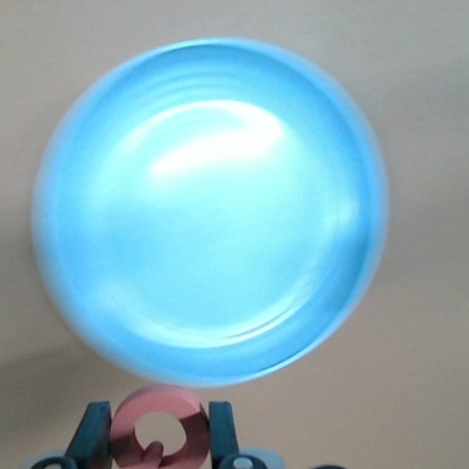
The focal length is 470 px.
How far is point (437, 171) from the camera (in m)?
0.307
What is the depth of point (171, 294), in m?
0.290
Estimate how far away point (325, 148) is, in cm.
28.2
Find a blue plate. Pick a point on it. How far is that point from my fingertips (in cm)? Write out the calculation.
Where the fingertips would meet: at (159, 424), depth ≈ 16.4 cm
Blue plate: at (210, 205), depth ≈ 28.5 cm
Ahead = object depth - fingertip depth = 28.5 - 16.4 = 12.1 cm
Right of the fingertips ≈ 2.3 cm
Down from the fingertips ≈ -8.9 cm
Total distance = sqrt(ahead^2 + right^2 + down^2) = sqrt(12.1^2 + 2.3^2 + (-8.9)^2) = 15.2 cm
